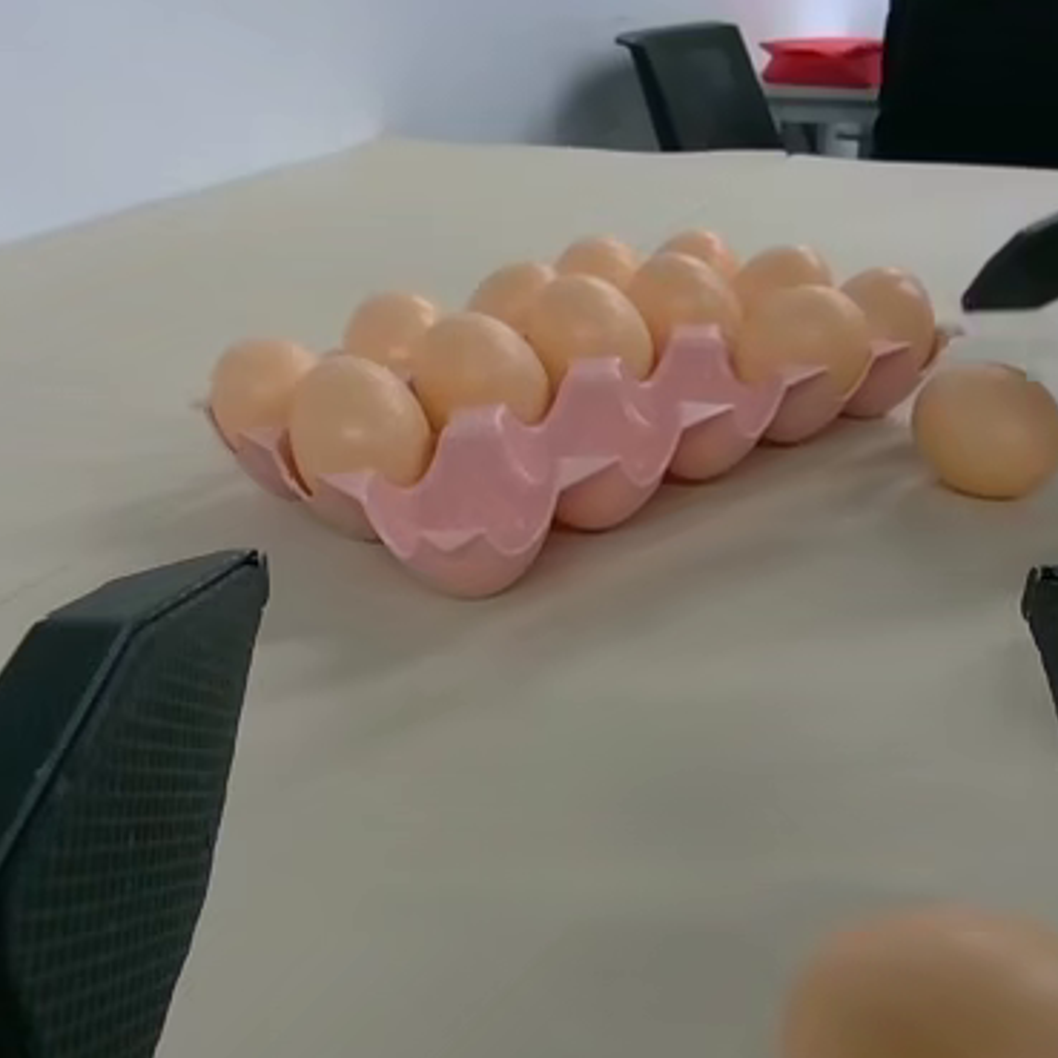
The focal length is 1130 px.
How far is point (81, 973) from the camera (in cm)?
6.5
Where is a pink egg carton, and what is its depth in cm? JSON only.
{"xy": [583, 468], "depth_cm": 29.8}
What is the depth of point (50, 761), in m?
0.064
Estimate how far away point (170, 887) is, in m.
0.079
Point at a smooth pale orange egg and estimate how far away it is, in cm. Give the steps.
Position in the image: (474, 362)
Endpoints: (413, 373), (539, 365)
Apparent size = √((539 - 413)² + (373 - 365)²) = 126 px
True size ≈ 3.6 cm
Distance = focal length · true size / apparent size = 1130 · 3.6 / 126 = 32.3 cm
